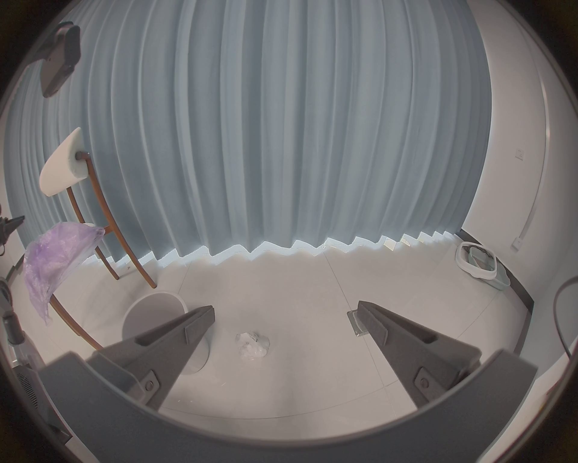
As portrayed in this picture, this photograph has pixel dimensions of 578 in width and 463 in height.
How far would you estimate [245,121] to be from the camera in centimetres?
52.2

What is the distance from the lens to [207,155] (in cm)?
60.0

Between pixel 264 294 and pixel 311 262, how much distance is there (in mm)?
314

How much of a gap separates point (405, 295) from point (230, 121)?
113.3 centimetres

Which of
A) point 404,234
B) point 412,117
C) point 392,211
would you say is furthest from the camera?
point 404,234

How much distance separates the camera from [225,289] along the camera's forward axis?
2.267 feet

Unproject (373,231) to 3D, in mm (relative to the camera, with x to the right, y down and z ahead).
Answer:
(542, -8, 917)

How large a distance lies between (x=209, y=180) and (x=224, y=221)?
237 millimetres

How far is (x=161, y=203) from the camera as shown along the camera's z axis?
621 millimetres

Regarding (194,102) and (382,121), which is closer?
(194,102)

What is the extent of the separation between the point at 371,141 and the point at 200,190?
2.719ft

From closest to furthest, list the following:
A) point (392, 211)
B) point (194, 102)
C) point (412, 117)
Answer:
point (194, 102) → point (412, 117) → point (392, 211)

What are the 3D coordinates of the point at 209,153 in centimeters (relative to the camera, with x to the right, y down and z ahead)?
(-34.4, -34.6, 60.1)

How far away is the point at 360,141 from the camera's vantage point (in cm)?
63.4

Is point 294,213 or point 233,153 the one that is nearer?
point 233,153

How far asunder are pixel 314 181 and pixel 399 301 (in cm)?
71.5

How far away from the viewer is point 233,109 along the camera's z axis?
50.4 centimetres

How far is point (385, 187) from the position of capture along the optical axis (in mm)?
759

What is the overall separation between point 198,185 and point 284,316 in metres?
0.671

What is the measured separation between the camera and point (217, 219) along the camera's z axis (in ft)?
2.539

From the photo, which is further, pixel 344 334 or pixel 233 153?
pixel 233 153

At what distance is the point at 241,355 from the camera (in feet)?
1.444

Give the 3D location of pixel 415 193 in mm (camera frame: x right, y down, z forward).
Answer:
(772, -232, 764)
